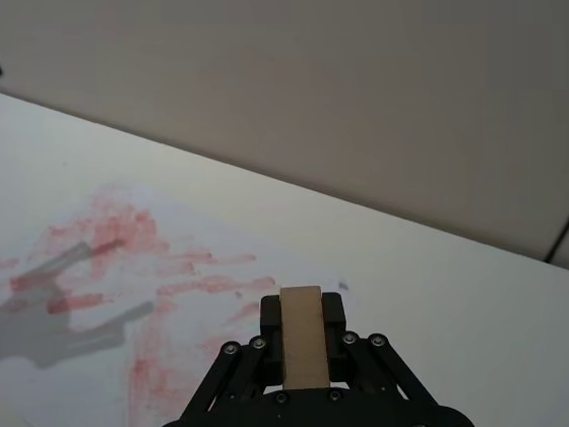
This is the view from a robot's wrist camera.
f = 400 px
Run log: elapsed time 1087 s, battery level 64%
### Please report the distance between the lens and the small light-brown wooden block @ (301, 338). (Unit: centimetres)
15.0cm

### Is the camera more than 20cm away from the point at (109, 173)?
Yes

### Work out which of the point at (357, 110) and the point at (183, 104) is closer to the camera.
The point at (357, 110)

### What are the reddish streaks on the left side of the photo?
Red smears or marks

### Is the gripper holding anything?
Yes, it is holding a light-brown wooden block between its black fingers.

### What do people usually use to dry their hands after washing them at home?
A towel

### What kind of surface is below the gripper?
A flat white surface

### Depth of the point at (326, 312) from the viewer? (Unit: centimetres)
15.4cm

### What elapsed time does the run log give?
1087 s

